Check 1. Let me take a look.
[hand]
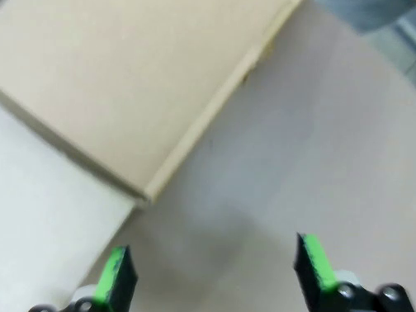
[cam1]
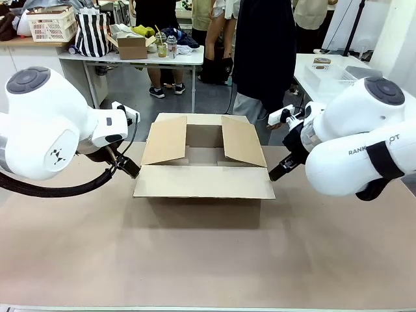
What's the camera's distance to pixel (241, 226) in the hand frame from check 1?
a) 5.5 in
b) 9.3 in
b
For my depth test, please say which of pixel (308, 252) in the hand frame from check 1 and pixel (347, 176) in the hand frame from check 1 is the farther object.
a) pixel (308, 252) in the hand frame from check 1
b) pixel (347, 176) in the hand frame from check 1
b
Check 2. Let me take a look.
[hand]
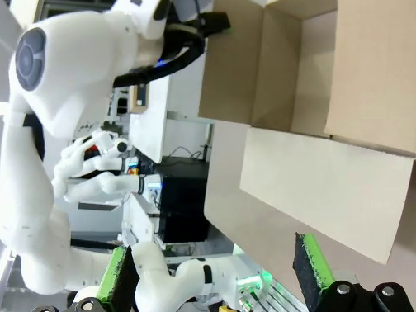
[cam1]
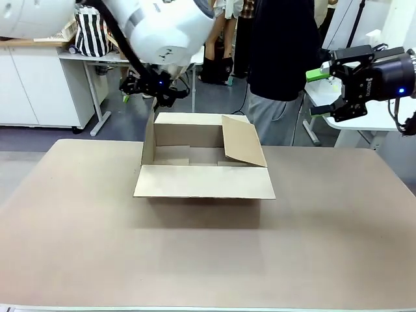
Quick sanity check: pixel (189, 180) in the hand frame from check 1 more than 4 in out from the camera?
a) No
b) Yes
b
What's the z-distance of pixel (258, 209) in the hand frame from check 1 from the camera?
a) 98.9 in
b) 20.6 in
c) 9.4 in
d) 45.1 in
c
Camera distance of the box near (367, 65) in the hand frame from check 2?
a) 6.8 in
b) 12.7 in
b
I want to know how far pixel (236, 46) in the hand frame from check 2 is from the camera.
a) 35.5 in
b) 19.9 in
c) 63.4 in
b
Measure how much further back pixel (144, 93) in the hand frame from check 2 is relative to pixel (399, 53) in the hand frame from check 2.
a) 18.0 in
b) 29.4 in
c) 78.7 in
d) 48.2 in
c
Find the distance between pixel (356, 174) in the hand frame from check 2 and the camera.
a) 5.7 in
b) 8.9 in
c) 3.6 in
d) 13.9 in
d
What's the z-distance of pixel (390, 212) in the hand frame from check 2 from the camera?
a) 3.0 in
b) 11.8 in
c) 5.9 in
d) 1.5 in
b
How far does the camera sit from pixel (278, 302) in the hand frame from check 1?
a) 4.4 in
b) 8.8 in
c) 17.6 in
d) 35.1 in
b
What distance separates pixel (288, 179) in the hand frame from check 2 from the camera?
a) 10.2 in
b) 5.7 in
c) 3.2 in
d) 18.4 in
d
